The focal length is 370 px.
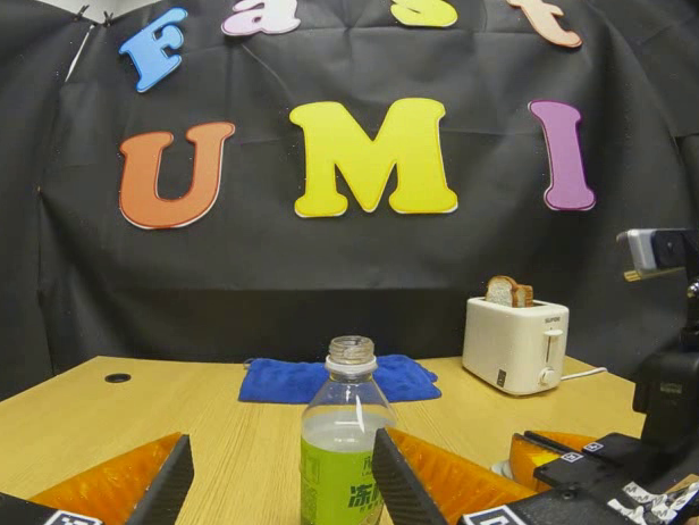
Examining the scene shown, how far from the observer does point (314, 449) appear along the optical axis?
171 millimetres

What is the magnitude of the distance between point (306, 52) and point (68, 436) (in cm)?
99.2

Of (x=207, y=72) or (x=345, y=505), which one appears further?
(x=207, y=72)

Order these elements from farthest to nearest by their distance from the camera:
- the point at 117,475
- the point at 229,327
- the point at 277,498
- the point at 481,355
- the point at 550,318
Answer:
the point at 229,327 > the point at 481,355 > the point at 550,318 > the point at 277,498 > the point at 117,475

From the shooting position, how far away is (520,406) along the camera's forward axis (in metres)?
0.472

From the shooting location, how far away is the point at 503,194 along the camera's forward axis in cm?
71.1

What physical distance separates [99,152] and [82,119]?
16.3 centimetres

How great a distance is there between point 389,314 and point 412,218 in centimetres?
22.0

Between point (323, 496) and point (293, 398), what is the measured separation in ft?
1.208

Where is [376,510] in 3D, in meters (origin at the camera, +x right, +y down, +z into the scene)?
(0.027, 0.176, 0.177)

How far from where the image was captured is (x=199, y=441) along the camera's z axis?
0.359m

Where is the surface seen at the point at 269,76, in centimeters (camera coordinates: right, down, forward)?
(-16.8, -51.5, 74.8)

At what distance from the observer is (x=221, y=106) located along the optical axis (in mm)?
747

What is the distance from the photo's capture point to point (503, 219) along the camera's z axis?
2.328 ft

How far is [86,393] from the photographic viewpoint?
439 mm

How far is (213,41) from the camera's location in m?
0.759

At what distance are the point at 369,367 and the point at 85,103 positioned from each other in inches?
42.30

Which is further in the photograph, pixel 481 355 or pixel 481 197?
pixel 481 197

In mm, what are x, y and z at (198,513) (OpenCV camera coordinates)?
(-122, 254, 224)

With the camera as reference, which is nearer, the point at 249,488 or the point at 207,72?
the point at 249,488

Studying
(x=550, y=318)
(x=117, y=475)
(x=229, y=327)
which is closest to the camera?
(x=117, y=475)

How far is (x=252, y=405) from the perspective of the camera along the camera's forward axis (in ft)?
1.600

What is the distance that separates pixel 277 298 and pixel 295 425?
32.2 cm
